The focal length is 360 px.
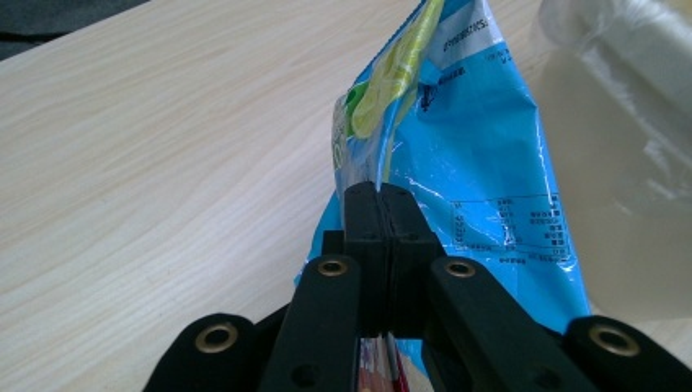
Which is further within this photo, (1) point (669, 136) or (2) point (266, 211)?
(2) point (266, 211)

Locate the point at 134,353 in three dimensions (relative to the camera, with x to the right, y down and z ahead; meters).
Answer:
(-0.130, 0.096, 0.215)

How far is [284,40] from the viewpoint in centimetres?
33.8

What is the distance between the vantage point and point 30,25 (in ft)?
4.377

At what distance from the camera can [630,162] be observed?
15.2cm

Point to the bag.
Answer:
[480,164]

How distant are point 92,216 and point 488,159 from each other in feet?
0.888

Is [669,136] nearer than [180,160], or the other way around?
[669,136]

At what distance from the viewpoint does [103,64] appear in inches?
12.91

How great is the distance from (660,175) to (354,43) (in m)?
0.263

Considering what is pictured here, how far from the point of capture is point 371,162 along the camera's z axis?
4.90 inches

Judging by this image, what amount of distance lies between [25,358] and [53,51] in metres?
0.280

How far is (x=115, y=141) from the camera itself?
0.943ft

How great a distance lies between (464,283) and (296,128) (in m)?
0.242

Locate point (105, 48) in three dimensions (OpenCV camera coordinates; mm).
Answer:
(-232, -142, 338)

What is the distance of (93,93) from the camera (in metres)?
0.312

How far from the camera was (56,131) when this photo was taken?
0.962 ft

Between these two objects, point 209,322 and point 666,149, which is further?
point 666,149
